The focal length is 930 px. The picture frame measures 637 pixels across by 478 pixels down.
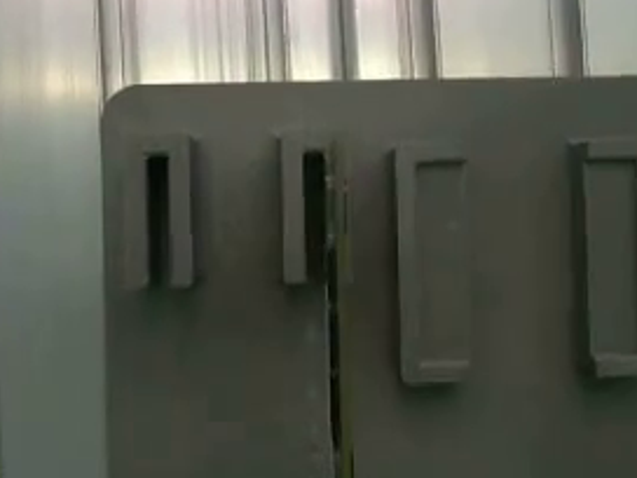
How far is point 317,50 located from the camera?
0.242m

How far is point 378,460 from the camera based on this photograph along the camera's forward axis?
0.237 metres

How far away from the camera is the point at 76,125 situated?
23.8 cm

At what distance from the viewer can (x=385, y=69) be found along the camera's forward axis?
24.2 centimetres

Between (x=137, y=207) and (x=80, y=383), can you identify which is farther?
(x=80, y=383)

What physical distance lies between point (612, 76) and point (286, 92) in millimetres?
84

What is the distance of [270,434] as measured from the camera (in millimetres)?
236

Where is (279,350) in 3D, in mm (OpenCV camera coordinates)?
(-10, 28, 235)

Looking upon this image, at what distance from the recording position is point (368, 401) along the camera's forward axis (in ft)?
0.778

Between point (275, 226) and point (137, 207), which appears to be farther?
point (275, 226)

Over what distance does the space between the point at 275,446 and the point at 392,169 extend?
75 mm

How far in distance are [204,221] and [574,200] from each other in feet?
0.306

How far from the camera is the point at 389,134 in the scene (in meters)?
0.233

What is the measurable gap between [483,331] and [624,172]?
0.053m

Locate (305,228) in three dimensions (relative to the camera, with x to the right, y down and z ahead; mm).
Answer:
(-3, -3, 230)

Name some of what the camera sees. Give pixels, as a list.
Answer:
- stick (340,347)

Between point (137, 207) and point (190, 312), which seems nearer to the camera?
point (137, 207)

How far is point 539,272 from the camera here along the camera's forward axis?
0.239 m
